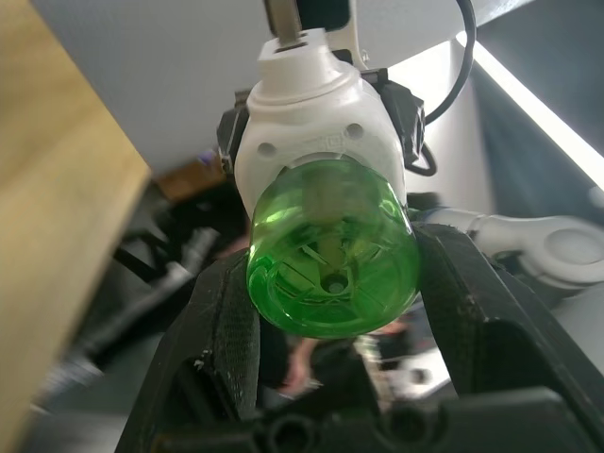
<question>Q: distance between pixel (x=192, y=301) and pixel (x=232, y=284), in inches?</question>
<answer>approximately 0.4 in</answer>
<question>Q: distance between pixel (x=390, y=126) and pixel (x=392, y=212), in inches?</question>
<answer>approximately 1.5 in</answer>
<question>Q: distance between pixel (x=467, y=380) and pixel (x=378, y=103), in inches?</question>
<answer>approximately 3.3 in</answer>
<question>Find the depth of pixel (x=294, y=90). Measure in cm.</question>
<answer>approximately 10.6 cm</answer>
